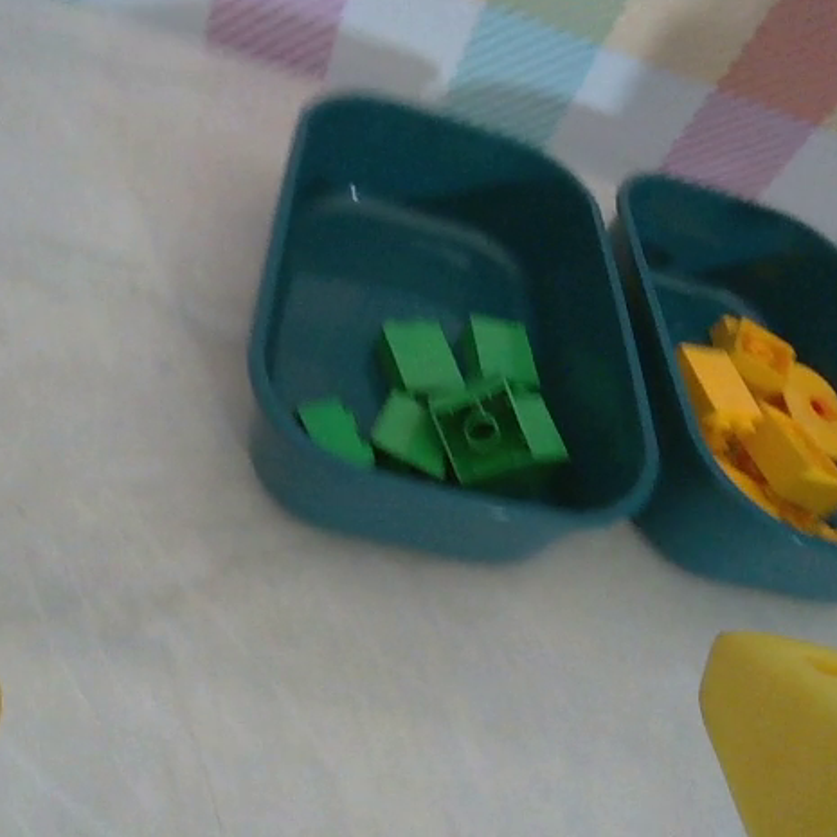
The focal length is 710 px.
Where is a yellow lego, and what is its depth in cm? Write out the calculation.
Location: (762, 355)
Endpoints: (721, 318), (785, 382)
Size in pixels = √((785 - 721)² + (382 - 318)²) = 91 px
Physical size ≈ 5.0 cm
Depth = focal length · physical size / size in pixels = 710 · 5.0 / 91 = 39.0 cm
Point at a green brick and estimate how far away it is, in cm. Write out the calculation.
Location: (414, 351)
Endpoints: (380, 358), (454, 358)
Size in pixels = 454 - 380 = 74 px
Physical size ≈ 3.6 cm
Depth = focal length · physical size / size in pixels = 710 · 3.6 / 74 = 34.5 cm
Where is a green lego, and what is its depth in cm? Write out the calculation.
Location: (407, 440)
Endpoints: (378, 415), (442, 448)
Size in pixels = √((442 - 378)² + (448 - 415)²) = 72 px
Physical size ≈ 2.9 cm
Depth = focal length · physical size / size in pixels = 710 · 2.9 / 72 = 28.6 cm
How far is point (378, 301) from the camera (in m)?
0.375
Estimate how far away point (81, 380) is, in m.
0.299
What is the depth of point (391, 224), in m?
0.414
